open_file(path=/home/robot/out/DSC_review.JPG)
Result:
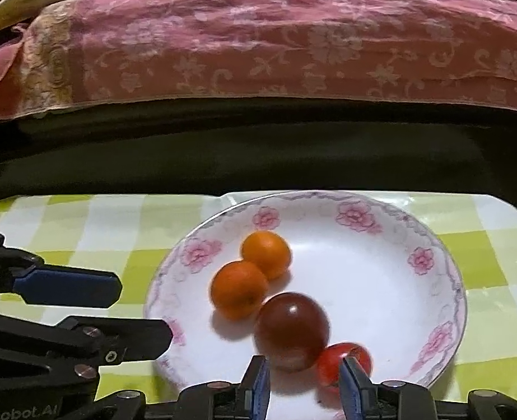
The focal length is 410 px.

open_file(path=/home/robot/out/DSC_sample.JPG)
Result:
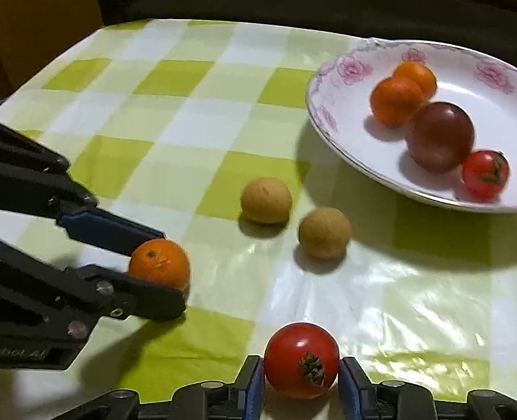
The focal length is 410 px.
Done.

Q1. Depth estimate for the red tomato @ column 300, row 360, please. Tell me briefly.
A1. Somewhere near 13.0 cm.

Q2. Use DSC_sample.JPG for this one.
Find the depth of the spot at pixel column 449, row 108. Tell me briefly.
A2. 20.9 cm from the camera.

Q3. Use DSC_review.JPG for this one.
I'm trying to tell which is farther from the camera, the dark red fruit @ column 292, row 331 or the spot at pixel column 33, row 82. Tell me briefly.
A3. The spot at pixel column 33, row 82 sits farther back.

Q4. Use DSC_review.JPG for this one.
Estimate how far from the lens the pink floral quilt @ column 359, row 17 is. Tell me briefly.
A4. 30.3 cm, roughly.

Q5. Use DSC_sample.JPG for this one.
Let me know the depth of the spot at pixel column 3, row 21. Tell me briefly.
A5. Approximately 59.7 cm.

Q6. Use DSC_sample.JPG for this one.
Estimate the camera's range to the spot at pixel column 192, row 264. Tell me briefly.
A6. Maybe 21.1 cm.

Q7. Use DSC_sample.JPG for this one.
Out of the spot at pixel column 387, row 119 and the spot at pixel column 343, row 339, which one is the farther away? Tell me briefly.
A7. The spot at pixel column 387, row 119 lies farther out.

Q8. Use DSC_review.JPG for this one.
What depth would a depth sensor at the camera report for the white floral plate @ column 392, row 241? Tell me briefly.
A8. Looks like 25.9 cm.

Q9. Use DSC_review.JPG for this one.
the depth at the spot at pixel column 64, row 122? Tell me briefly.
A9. About 38.2 cm.

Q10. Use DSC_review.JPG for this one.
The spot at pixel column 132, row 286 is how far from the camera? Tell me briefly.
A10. It's about 28.6 cm away.

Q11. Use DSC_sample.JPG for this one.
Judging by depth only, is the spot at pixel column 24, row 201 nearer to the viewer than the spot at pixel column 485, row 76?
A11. yes

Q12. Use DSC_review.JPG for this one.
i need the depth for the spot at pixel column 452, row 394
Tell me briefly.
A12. The spot at pixel column 452, row 394 sits about 18.5 cm away.

